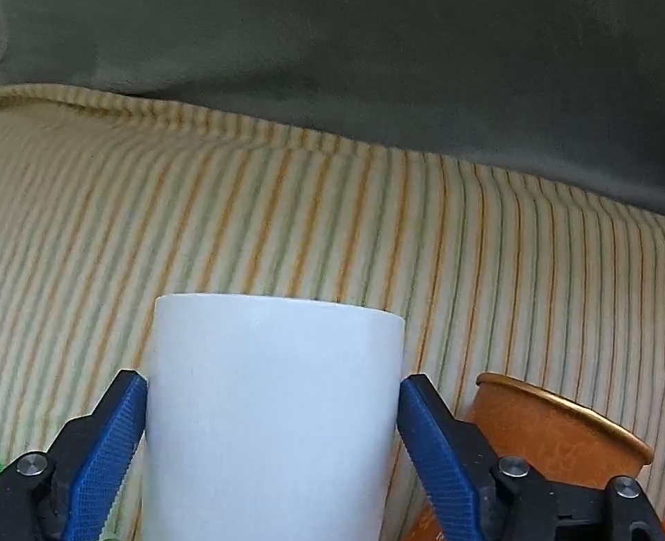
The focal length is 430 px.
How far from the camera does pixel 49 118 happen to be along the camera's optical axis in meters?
0.211

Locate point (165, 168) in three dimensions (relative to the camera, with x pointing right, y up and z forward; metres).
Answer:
(-0.083, 0.052, 0.199)

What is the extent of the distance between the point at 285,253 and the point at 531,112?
146mm

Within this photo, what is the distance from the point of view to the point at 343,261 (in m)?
0.183

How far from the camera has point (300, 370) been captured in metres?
0.097

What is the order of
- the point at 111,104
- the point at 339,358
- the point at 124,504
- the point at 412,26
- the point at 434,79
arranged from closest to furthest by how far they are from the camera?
the point at 339,358
the point at 124,504
the point at 412,26
the point at 434,79
the point at 111,104

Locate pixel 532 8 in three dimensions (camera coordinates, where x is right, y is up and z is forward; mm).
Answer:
(89, 108, 142)

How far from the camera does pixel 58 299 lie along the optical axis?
174 mm

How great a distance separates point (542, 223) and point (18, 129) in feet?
1.014

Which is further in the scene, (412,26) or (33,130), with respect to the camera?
(33,130)

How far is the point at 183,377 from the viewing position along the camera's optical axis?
3.86 inches

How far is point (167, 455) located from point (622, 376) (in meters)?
0.196

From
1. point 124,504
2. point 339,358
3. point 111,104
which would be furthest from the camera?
point 111,104

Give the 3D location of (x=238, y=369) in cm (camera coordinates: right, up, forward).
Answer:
(-2.1, -2.3, 9.5)

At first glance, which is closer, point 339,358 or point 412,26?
point 339,358

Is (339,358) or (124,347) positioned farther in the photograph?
(124,347)

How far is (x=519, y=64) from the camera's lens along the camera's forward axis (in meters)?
0.171

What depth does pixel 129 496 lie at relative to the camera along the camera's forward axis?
146mm

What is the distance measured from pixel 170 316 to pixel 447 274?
120mm

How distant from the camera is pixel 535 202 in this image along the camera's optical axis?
200 millimetres

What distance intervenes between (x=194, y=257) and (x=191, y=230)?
0.044ft

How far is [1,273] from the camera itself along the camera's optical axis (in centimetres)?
17.6

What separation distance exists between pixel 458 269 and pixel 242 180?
4.21 inches
